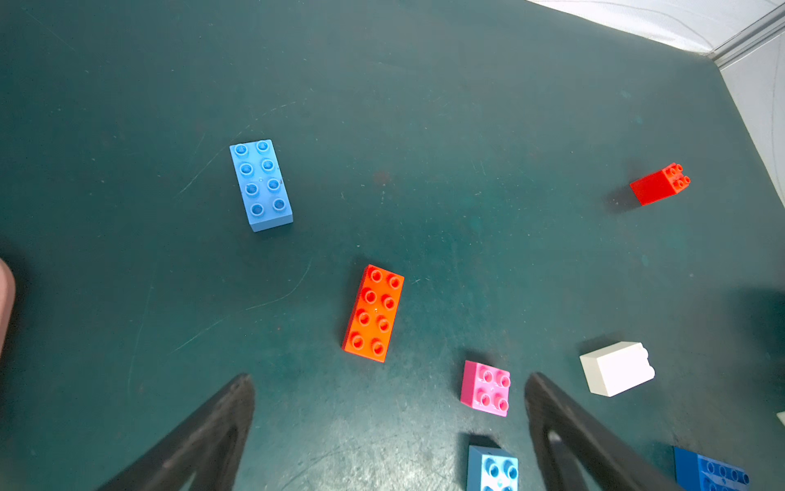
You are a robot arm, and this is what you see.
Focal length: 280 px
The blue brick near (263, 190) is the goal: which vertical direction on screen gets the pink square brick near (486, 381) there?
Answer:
up
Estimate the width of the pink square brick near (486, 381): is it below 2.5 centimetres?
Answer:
no
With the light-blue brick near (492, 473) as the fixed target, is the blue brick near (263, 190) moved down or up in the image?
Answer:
down
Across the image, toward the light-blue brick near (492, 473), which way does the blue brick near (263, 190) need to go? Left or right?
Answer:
right
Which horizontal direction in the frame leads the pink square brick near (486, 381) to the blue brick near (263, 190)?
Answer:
left
